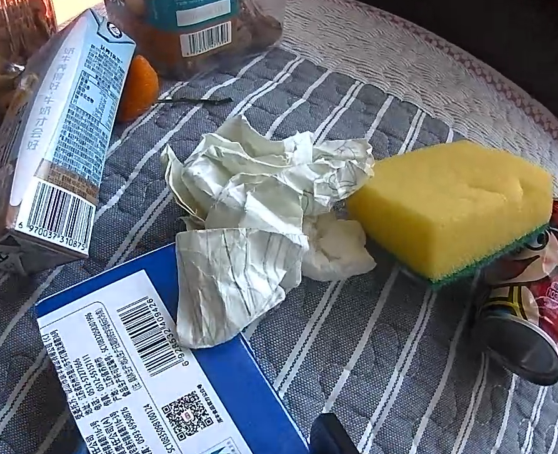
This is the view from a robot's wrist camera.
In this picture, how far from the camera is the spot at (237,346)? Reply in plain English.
I'd estimate 9.7 cm.

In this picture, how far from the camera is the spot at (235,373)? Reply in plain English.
I'd estimate 9.3 cm.

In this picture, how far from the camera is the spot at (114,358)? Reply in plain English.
I'd estimate 8.7 cm.

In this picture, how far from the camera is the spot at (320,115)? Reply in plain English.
I'd estimate 17.7 cm.

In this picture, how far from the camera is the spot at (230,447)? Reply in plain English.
I'd estimate 8.2 cm.

